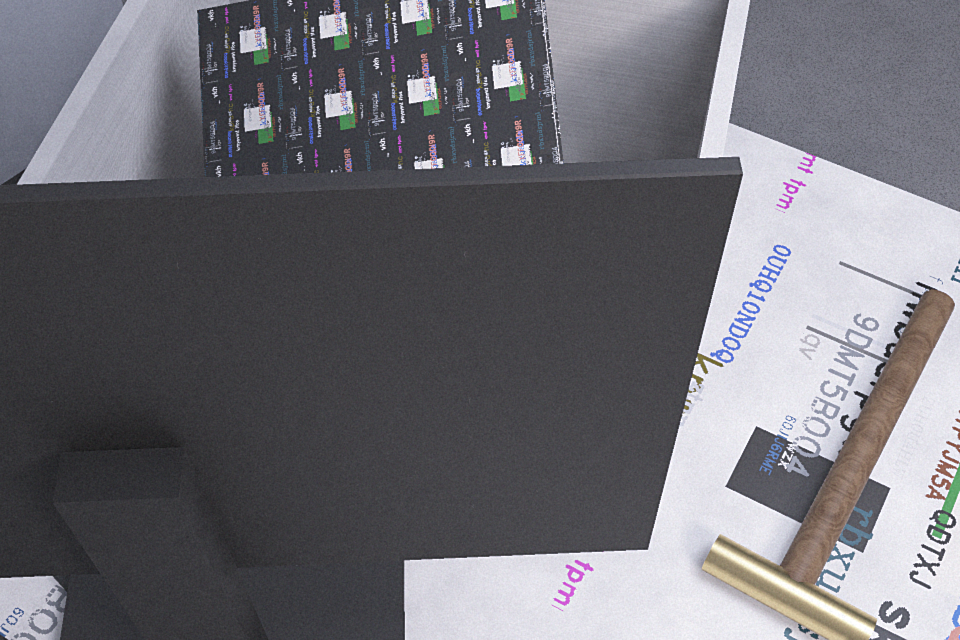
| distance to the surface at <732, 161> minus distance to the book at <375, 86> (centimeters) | -34.9 |
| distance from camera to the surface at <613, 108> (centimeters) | 93.6 |
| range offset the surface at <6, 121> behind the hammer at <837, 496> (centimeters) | 51.2 |
